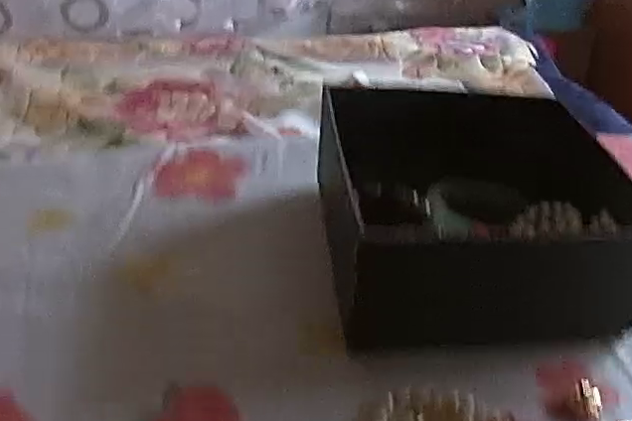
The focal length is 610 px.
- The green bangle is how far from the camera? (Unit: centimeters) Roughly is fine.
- 30 cm.
